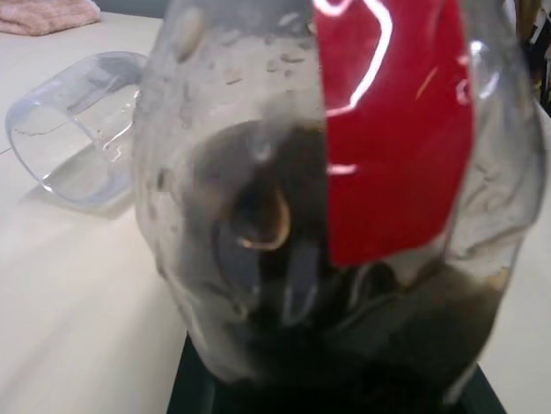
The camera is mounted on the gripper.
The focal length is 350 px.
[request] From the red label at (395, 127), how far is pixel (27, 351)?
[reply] 6 inches
